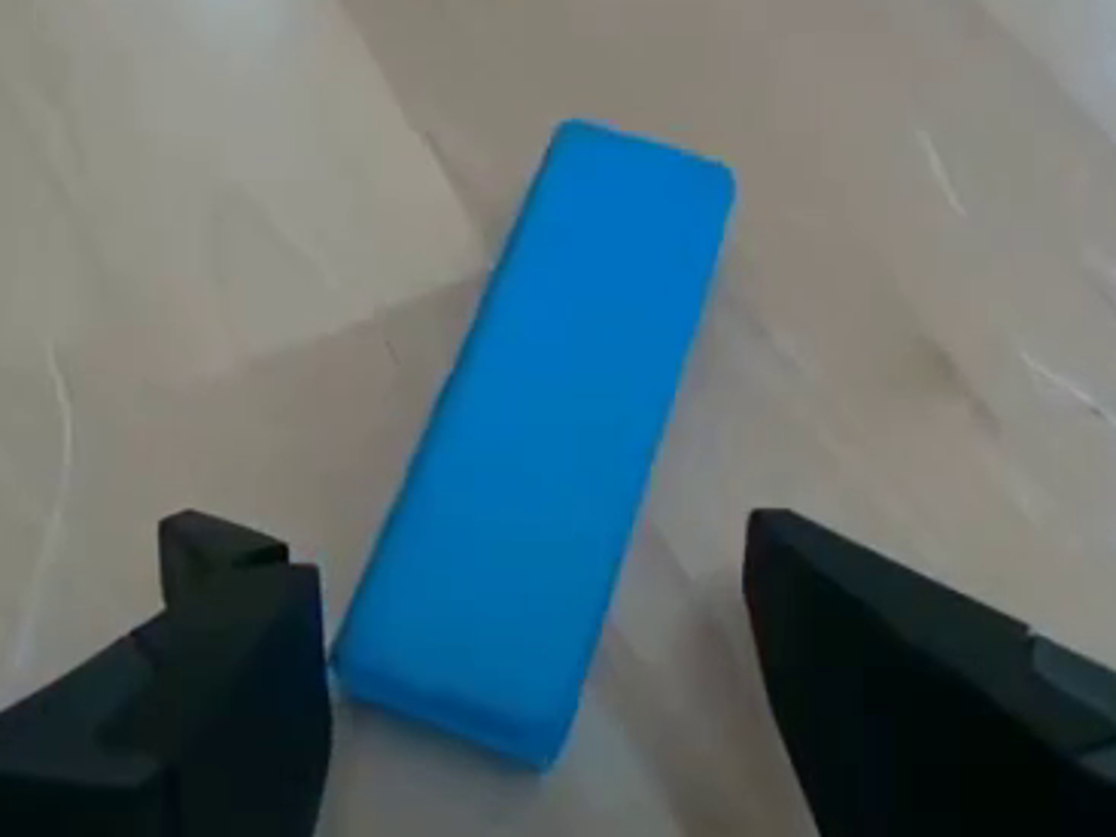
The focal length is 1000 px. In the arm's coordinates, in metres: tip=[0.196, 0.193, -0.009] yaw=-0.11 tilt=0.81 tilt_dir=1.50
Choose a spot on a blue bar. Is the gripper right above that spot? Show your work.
Blue bar: pixel (536, 433)
Going straight down, the gripper lands at: (568, 558)
Gap right in the image ≈ -0.003 m
Gap up in the image ≈ 0.012 m
Image right, in the arm's axes = (cos(yaw), sin(yaw)) = (cos(-0.11), sin(-0.11)) = (0.994, -0.110)
Image up, in the arm's axes = (-sin(yaw), cos(yaw)) = (0.110, 0.994)
Move = gap right × image right + gap up × image up = -0.003 × (0.994, -0.110) + 0.012 × (0.110, 0.994) = (-0.002, 0.012) m
New position = tip + move = (0.196, 0.193) + (-0.002, 0.012) = (0.194, 0.205) m
Distance to move = √((-0.002)² + 0.012²) = 0.012 m
Lined up (within 0.02 m)? 0.012 < 0.02, so yes
